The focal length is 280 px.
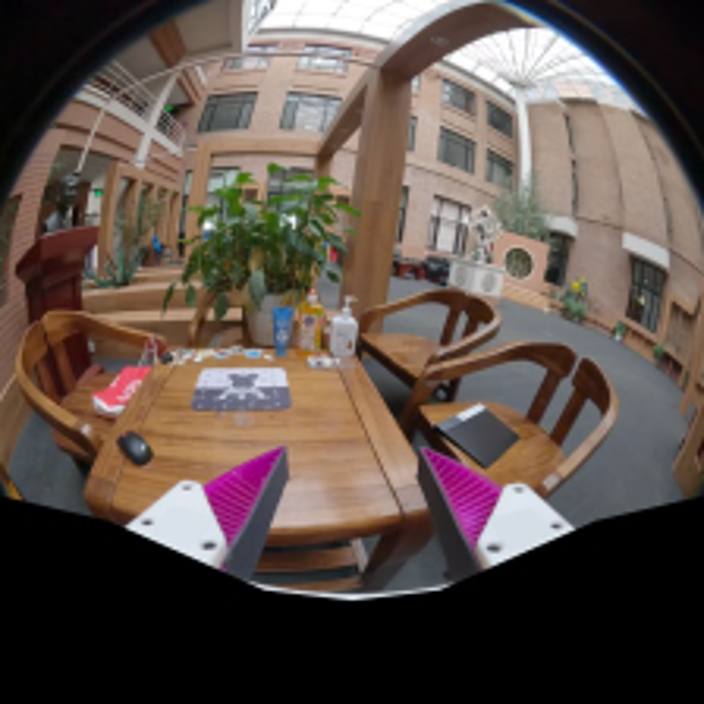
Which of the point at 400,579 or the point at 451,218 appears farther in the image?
the point at 451,218

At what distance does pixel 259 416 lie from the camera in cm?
58.8

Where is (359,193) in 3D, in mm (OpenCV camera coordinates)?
(54, -1158, 1782)

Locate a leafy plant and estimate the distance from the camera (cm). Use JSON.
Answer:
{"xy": [268, 240], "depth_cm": 120.4}

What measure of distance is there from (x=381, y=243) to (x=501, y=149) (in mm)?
9323

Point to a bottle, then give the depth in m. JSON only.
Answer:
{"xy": [341, 328], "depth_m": 0.896}

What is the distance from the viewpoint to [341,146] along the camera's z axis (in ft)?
11.22

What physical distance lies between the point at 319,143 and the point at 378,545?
5.19 m

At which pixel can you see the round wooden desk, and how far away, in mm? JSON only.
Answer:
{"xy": [315, 441], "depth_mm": 543}

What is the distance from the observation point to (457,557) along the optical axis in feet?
0.23

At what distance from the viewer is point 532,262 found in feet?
22.95

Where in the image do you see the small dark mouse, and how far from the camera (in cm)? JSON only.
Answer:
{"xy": [133, 447], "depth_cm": 37.1}

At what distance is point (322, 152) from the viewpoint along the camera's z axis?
12.421 feet

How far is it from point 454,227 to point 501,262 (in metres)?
1.87

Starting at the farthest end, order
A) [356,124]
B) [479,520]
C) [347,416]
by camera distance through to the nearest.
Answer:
[356,124]
[347,416]
[479,520]

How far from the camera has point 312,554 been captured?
0.69 m

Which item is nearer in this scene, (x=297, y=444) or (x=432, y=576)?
(x=297, y=444)

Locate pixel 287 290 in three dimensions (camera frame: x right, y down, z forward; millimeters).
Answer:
(-312, -291, 1278)

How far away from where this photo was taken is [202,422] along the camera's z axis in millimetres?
529

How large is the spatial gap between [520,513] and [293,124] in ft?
27.25

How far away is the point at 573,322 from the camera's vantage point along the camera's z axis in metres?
6.27
